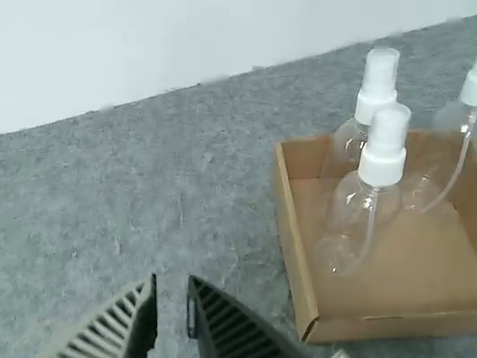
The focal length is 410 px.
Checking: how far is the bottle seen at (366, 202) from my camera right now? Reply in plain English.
Measured from the camera, the bottle seen at (366, 202) is 23.9 cm away.
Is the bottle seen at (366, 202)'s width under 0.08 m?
Yes.
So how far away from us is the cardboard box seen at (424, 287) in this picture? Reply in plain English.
The range from the camera to the cardboard box seen at (424, 287) is 28.8 cm.
